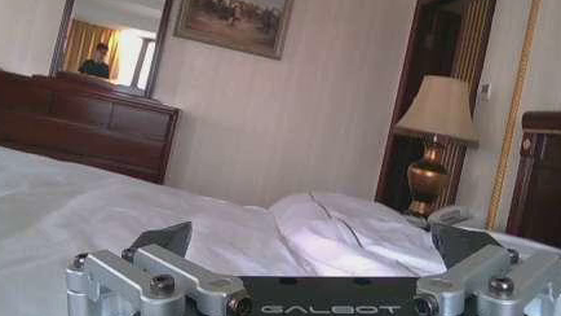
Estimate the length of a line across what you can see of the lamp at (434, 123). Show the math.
Real span ≈ 57.9 cm
Edge pixels: (426, 75), (445, 189)
Span in the image = √((445 - 426)² + (189 - 75)²) = 116 px
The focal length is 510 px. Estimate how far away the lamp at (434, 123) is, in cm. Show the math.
Depth = focal length · real span / span in the image = 510 · 57.9 / 116 = 254.6 cm
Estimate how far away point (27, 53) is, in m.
3.41
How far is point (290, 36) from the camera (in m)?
3.70
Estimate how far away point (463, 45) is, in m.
2.90
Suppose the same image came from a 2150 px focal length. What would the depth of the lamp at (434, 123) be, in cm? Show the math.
Depth = focal length · real span / span in the image = 2150 · 57.9 / 116 = 1073.1 cm
